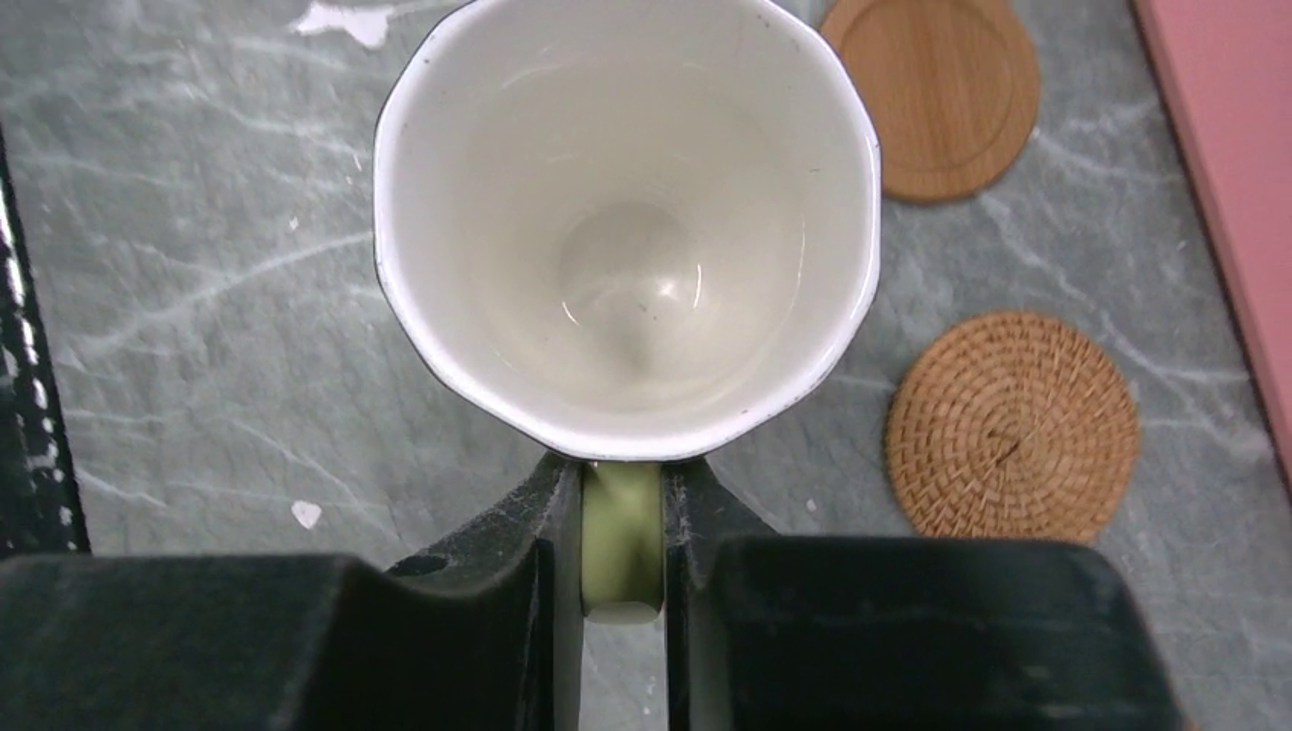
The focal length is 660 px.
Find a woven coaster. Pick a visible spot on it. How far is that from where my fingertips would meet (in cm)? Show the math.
Where the fingertips would meet: at (632, 445), depth ≈ 14.9 cm
Woven coaster: at (1010, 437), depth ≈ 24.7 cm
Ahead = object depth - fingertip depth = 24.7 - 14.9 = 9.8 cm
Right of the fingertips ≈ 13.8 cm
Down from the fingertips ≈ 1.0 cm
Straight-line distance = sqrt(ahead^2 + right^2 + down^2) = sqrt(9.8^2 + 13.8^2 + 1.0^2) = 17.0 cm
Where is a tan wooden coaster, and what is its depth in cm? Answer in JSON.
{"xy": [939, 57], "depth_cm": 24.9}
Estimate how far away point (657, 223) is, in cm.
13.7
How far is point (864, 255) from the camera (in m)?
0.11
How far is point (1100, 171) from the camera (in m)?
0.26
